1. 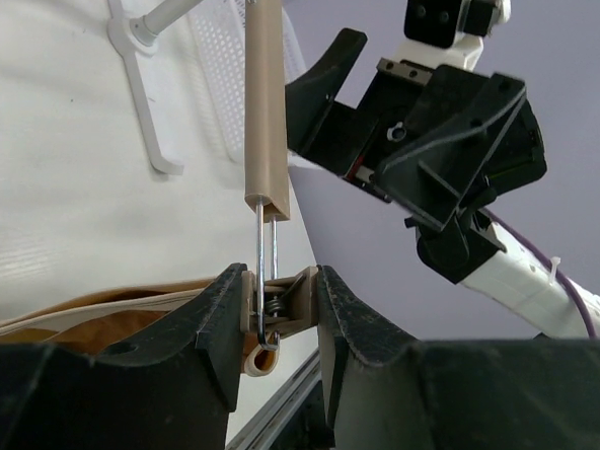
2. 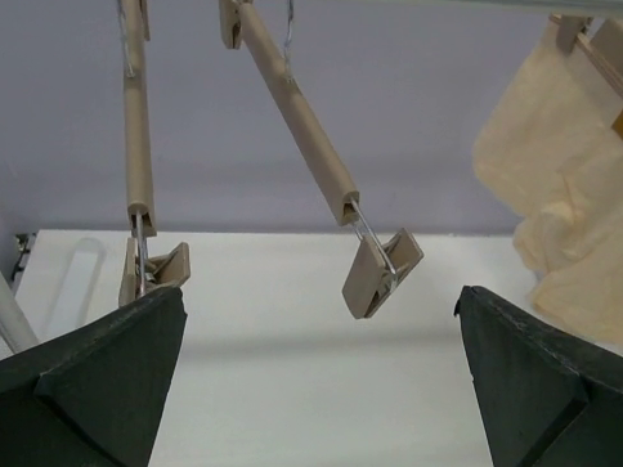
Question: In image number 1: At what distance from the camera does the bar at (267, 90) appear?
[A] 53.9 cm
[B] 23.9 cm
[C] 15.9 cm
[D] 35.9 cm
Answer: [C] 15.9 cm

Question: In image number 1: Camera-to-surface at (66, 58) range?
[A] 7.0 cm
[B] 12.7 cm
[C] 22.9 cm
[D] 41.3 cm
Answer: [D] 41.3 cm

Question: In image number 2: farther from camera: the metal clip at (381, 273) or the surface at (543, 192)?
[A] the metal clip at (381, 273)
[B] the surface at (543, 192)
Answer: [B] the surface at (543, 192)

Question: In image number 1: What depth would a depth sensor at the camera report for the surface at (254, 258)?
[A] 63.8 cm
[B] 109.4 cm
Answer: [A] 63.8 cm

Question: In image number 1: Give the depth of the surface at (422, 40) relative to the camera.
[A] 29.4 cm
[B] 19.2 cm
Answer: [A] 29.4 cm

